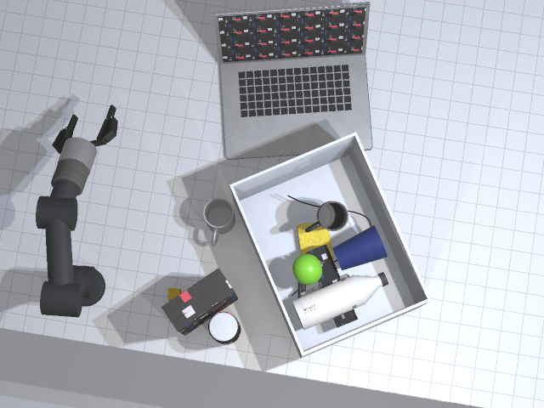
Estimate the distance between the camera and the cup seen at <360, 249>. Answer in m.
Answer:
2.59 m
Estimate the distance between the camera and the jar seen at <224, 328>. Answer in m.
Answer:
2.59 m
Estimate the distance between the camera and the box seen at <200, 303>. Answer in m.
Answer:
2.54 m
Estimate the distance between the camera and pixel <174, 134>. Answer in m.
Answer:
2.81 m
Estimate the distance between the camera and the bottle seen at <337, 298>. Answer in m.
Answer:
2.57 m
